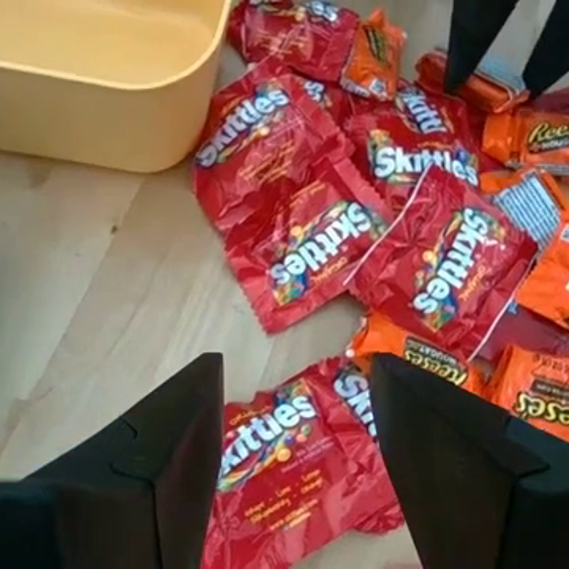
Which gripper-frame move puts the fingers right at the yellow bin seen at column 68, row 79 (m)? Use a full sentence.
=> The displacement from the fingertips to the yellow bin in the end-effector frame is 0.082 m left, 0.064 m up and 0.112 m forward.
